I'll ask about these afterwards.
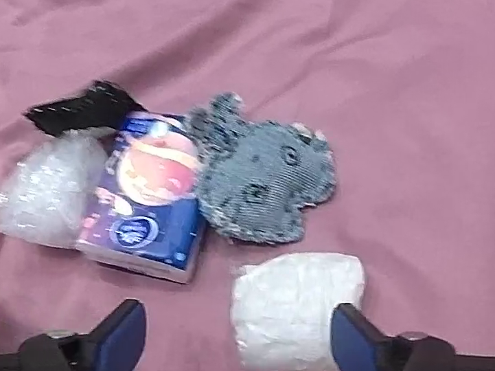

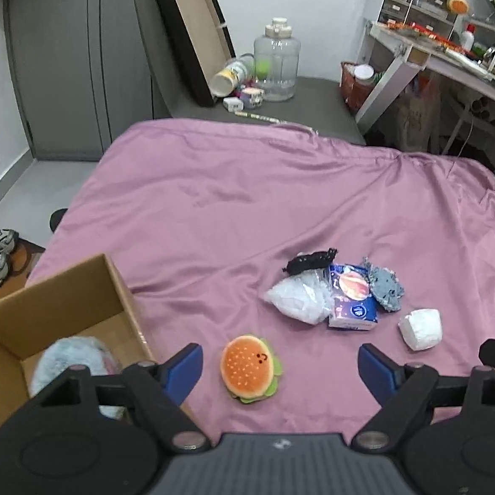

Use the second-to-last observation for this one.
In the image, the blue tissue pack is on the left.
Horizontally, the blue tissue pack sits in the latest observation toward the right.
